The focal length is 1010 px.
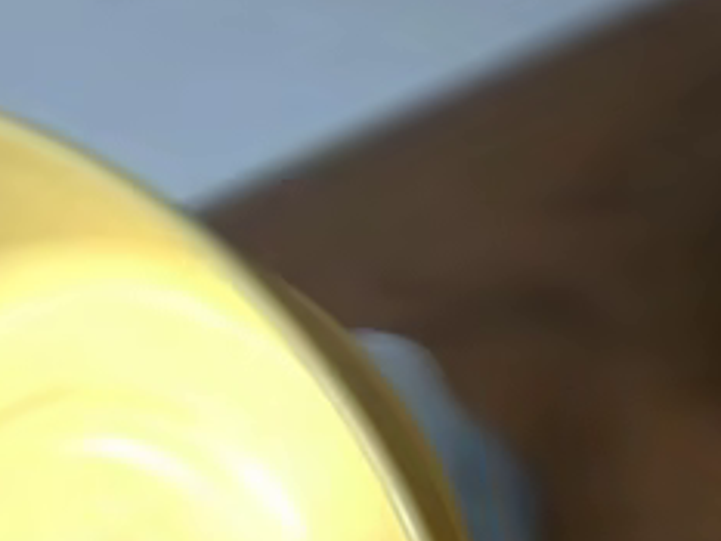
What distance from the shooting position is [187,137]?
0.549 meters

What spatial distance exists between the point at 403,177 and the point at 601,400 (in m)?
0.184

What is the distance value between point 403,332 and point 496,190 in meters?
0.082

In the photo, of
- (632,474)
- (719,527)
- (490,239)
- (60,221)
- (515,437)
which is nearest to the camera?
(60,221)

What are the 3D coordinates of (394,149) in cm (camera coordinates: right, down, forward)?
(2.0, -6.4, 54.3)

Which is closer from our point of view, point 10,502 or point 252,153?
point 10,502

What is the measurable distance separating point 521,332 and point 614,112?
116 mm

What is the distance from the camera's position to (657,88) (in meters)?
0.453

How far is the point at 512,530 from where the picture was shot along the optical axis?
1.256 ft

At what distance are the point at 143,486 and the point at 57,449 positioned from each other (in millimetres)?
14

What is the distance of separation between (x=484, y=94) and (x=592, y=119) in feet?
0.234

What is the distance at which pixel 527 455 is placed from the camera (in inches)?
15.63

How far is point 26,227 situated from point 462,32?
0.366m

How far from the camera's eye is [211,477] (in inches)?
5.33

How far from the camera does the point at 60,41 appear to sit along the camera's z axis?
0.496 m

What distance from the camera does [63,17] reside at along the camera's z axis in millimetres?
483

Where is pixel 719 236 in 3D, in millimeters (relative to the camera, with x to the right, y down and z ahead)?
(145, -14, 394)

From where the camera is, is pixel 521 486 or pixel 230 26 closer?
pixel 521 486

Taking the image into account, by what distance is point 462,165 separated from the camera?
50.5 cm

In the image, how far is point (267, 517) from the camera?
13.2cm

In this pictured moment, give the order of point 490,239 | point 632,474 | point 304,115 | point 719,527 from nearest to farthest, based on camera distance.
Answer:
point 719,527 < point 632,474 < point 490,239 < point 304,115

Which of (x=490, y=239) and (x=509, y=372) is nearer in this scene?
(x=509, y=372)

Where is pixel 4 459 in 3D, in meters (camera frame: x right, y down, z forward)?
(-0.050, 0.027, 0.146)
